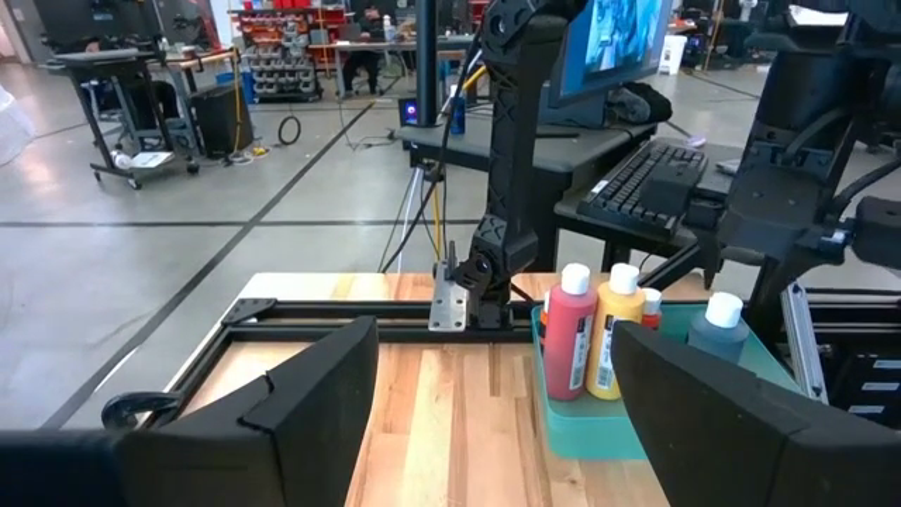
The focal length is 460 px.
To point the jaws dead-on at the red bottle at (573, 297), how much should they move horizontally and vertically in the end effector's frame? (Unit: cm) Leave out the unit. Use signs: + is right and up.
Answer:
11.1, -14.4
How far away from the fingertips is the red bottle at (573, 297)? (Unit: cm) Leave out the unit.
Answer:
37.8
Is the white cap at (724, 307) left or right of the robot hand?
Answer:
right
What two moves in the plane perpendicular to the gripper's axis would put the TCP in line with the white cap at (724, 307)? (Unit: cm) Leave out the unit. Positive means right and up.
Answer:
23.5, -12.9
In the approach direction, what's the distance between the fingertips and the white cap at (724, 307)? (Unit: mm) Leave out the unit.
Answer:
278
